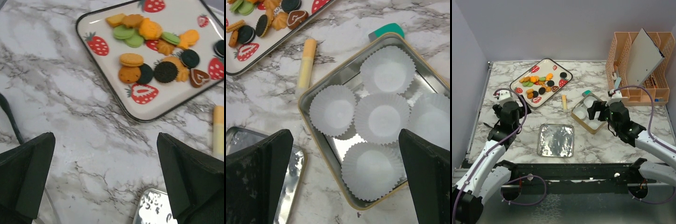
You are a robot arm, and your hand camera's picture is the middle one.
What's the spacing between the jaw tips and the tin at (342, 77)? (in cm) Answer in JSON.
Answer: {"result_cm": 17.5}
